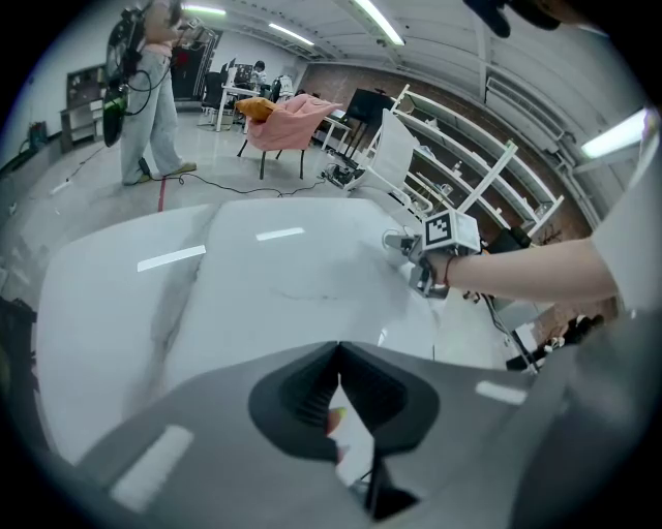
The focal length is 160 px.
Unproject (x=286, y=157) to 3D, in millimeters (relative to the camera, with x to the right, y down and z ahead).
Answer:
(-682, -1478, 1847)

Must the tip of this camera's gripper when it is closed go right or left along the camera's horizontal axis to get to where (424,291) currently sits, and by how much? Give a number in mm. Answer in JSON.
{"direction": "right", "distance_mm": 164}

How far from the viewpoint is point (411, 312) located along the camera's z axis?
1.072 feet

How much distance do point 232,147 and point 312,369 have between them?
2.413 metres

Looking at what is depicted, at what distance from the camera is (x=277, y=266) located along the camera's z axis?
25.0 cm

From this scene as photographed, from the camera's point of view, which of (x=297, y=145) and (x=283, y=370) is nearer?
(x=283, y=370)

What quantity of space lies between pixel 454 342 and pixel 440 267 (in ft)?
4.705

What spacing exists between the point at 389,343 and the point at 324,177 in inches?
83.39

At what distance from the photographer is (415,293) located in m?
0.378

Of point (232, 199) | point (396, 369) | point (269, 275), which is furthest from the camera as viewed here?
point (232, 199)

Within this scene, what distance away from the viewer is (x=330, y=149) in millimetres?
3370

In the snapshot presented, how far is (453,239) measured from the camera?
0.692 feet

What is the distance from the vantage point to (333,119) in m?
2.899

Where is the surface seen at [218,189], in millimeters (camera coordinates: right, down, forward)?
(-846, -546, 911)

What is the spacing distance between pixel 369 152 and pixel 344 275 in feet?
11.154

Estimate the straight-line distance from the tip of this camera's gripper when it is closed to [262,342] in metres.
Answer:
0.123

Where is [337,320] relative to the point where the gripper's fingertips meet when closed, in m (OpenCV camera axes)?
(-0.005, 0.035, 0.128)

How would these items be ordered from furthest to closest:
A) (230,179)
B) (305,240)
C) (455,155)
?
(455,155) → (230,179) → (305,240)

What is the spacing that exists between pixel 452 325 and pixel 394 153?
155.8 centimetres

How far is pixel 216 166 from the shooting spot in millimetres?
1074

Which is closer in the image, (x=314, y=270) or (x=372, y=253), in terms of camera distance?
(x=314, y=270)

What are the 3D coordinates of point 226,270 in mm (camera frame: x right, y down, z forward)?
(-161, 8, 202)

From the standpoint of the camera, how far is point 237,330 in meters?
0.164

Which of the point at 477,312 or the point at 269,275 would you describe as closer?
the point at 269,275

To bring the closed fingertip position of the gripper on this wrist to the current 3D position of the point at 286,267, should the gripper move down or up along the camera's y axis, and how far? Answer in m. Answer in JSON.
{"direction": "up", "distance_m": 0.049}

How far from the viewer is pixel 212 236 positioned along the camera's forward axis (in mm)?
223

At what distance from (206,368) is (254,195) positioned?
1.209 meters
